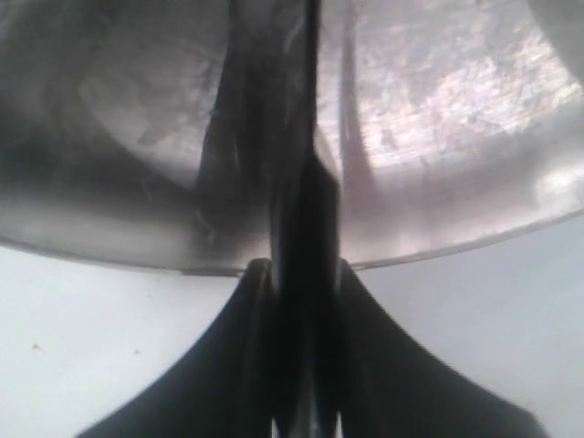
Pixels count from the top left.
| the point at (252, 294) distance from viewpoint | 0.098 m. |
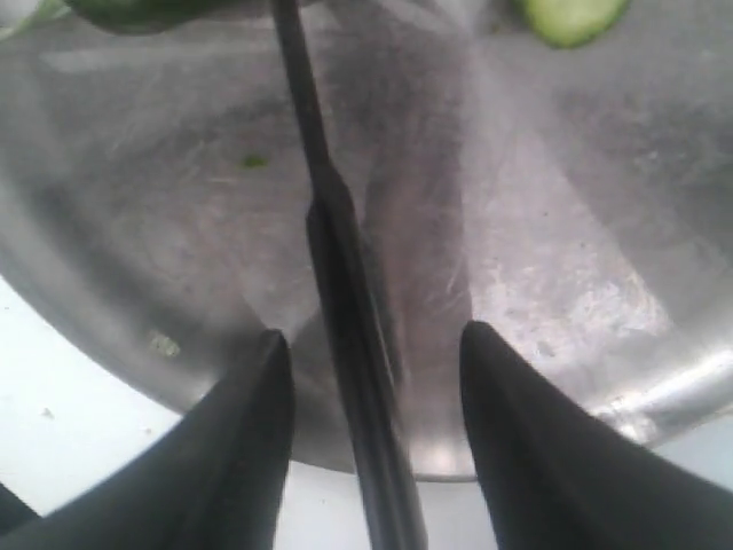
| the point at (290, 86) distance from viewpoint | 0.132 m. |
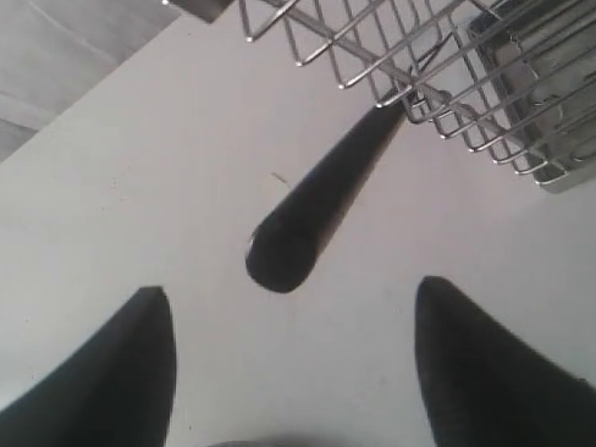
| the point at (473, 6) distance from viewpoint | 0.339 m. |
